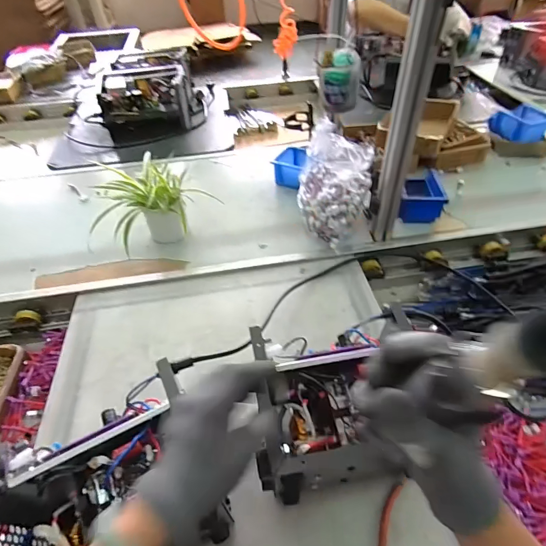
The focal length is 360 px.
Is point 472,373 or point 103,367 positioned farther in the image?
point 103,367

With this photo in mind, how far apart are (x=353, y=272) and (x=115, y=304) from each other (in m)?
0.495

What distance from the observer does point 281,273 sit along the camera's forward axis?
30.54 inches

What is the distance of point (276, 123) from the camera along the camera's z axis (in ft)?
4.723

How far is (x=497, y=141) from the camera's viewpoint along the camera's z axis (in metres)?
1.009

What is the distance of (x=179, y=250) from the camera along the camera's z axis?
33.33 inches

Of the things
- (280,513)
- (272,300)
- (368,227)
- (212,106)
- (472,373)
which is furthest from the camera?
(212,106)

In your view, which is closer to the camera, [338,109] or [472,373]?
[472,373]

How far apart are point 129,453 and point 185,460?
0.465 feet

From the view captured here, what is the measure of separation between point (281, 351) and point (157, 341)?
0.298 metres

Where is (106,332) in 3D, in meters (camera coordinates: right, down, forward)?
(-0.313, 0.113, 0.687)

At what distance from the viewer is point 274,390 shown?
0.576 metres

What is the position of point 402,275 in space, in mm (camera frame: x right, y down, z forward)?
(298, 5, 830)

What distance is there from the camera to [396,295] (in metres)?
0.817

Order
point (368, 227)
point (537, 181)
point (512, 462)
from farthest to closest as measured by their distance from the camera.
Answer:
point (537, 181) → point (368, 227) → point (512, 462)

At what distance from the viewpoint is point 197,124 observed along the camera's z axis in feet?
4.324

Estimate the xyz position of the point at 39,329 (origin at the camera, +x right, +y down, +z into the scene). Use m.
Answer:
(-0.477, 0.116, 0.749)

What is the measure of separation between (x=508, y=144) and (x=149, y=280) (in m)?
1.005

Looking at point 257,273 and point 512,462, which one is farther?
point 257,273

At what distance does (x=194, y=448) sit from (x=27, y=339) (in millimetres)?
620

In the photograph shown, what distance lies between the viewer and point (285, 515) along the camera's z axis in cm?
46.2

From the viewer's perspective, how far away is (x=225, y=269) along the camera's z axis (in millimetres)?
794

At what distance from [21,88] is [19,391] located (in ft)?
4.975
